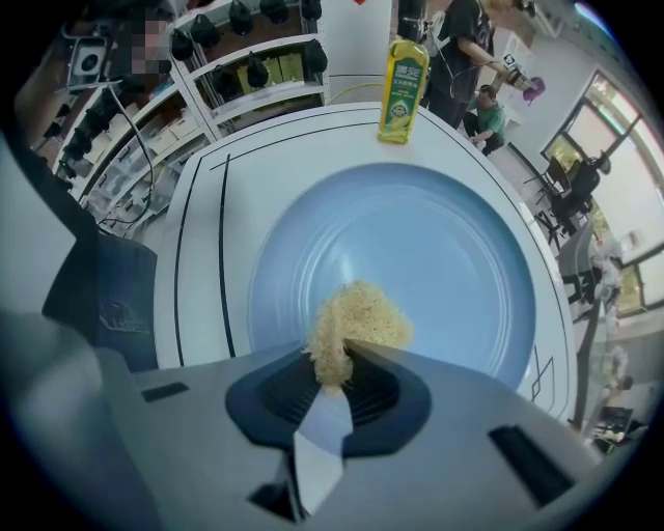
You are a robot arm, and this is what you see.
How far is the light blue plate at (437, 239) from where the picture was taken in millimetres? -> 136
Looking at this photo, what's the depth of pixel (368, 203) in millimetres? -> 148
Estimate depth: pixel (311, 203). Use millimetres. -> 133
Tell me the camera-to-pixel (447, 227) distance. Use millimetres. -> 138
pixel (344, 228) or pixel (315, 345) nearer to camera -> pixel (315, 345)
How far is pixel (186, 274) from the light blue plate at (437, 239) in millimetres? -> 284
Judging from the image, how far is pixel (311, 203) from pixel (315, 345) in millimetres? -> 113
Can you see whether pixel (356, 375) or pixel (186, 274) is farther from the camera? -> pixel (186, 274)
